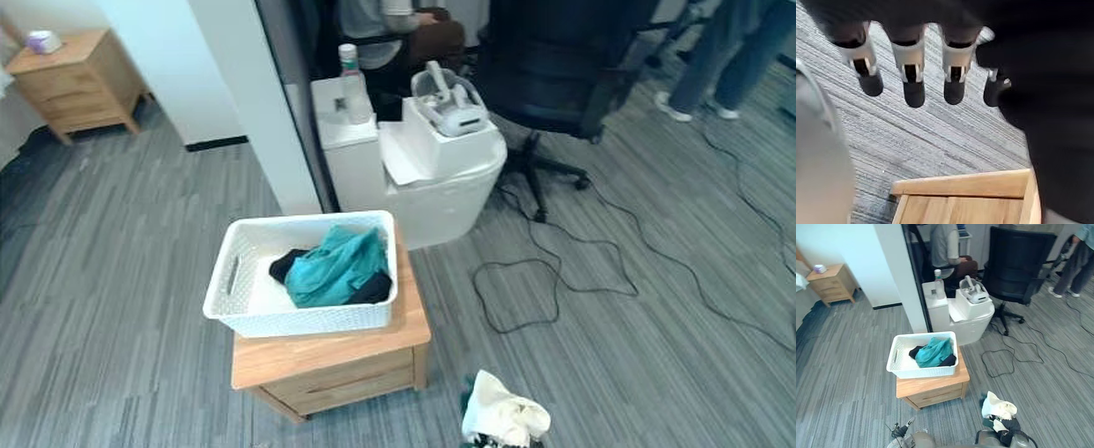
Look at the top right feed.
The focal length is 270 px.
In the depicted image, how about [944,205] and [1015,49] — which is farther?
[944,205]

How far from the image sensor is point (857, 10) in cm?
8.8

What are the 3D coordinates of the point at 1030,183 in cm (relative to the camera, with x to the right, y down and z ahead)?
(9.2, 7.7, 28.1)

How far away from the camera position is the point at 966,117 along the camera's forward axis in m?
0.810

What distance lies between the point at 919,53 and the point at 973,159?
669mm

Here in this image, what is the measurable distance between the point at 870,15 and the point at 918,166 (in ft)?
2.077

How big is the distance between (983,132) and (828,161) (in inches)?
29.25

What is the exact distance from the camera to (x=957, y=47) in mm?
131

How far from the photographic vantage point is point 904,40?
0.425ft

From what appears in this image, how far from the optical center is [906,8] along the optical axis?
87 mm

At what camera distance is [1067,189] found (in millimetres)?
52

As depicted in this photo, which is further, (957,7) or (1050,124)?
(957,7)

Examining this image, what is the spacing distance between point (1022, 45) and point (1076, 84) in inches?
0.47

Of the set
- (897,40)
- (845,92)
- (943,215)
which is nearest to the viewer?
(897,40)

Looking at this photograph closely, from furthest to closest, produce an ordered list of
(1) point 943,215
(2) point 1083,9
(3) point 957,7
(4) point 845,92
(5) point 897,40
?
1. (4) point 845,92
2. (1) point 943,215
3. (5) point 897,40
4. (3) point 957,7
5. (2) point 1083,9

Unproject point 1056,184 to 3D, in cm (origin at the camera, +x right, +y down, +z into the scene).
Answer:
(2.3, 1.5, 5.3)

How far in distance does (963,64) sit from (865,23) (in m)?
0.066

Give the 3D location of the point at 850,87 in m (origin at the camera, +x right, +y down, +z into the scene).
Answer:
(-0.231, -0.057, 0.652)

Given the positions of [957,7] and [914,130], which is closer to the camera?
[957,7]

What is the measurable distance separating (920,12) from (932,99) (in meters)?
0.677

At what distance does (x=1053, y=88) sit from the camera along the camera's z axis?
0.050m

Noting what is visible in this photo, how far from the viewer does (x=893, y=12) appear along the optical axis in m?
0.090

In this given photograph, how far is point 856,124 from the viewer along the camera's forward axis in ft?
2.093
